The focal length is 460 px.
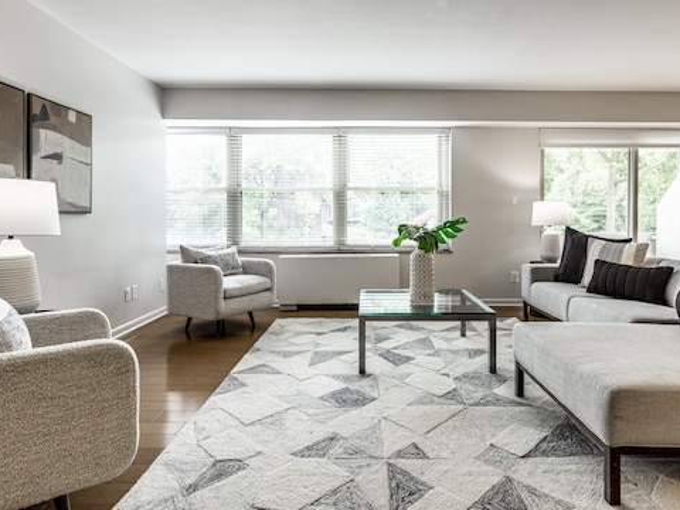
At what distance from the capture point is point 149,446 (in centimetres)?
207

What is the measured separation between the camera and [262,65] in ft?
14.3

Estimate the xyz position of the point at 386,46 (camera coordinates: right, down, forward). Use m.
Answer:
(0.38, -1.71, 3.75)

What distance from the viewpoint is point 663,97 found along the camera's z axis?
4.80 meters

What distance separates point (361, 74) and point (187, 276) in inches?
99.7

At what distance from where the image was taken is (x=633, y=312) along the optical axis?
275 centimetres

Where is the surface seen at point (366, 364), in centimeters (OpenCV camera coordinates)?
(18, 74, 309)

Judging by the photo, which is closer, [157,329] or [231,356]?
[231,356]

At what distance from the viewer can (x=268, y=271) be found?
4.63 metres

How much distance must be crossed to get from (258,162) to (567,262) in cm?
357

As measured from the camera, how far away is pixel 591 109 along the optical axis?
4.89 m

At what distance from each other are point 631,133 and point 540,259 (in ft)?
6.28

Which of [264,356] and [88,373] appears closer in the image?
[88,373]

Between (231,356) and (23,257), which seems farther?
(231,356)

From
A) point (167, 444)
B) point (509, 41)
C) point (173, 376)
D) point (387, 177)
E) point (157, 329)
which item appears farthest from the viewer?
point (387, 177)

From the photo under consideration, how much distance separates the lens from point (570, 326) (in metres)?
2.29

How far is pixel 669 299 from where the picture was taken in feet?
9.74

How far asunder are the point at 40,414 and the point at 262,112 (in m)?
4.23

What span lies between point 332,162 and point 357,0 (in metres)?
2.55

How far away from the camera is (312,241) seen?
18.1ft

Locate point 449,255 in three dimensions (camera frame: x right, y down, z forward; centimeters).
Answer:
(129, 1, 530)

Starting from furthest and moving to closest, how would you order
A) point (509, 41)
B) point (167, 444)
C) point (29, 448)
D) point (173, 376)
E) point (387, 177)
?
point (387, 177), point (509, 41), point (173, 376), point (167, 444), point (29, 448)

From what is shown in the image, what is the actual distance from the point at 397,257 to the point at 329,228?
887 mm
